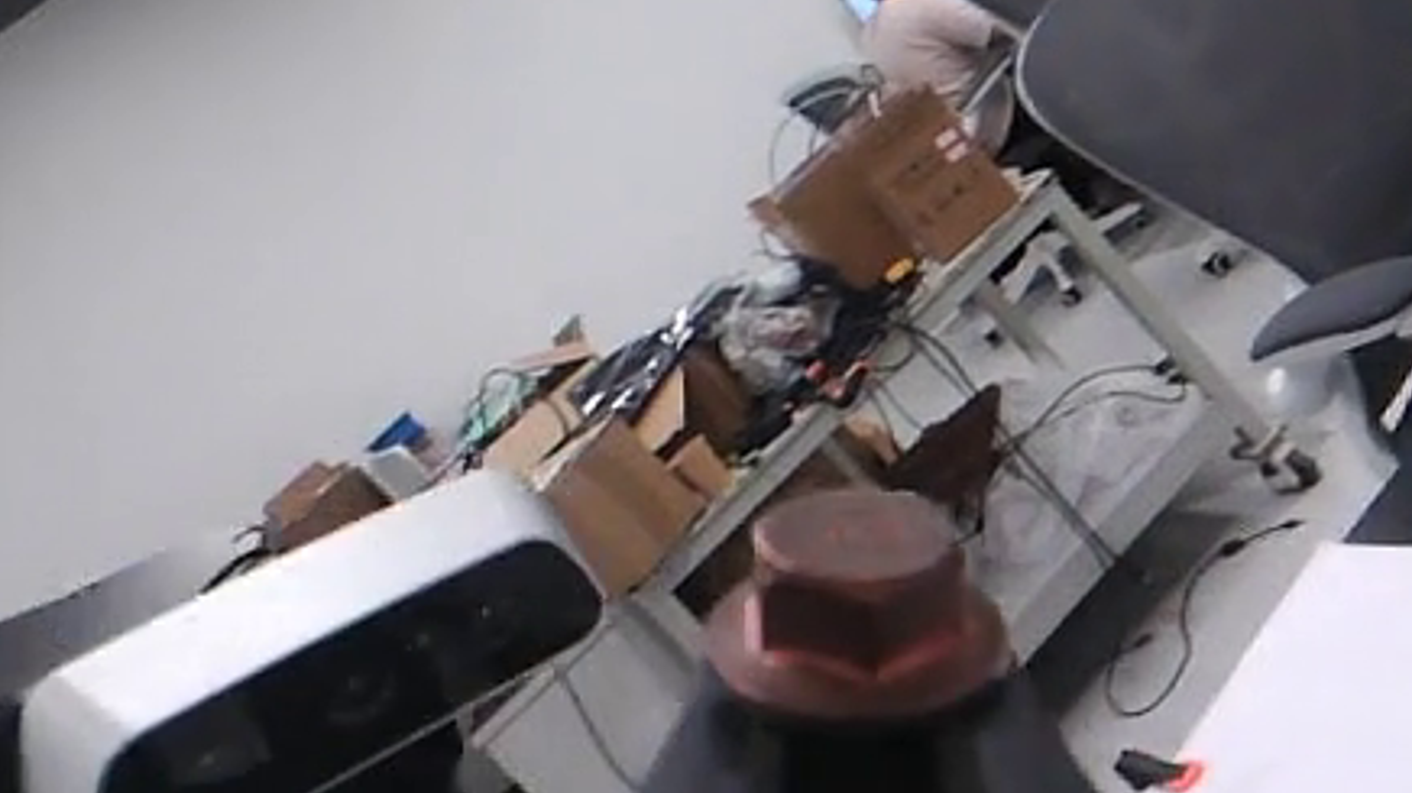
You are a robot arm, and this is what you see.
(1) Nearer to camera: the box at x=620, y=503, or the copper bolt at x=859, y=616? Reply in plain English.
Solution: Pretty sure it's the copper bolt.
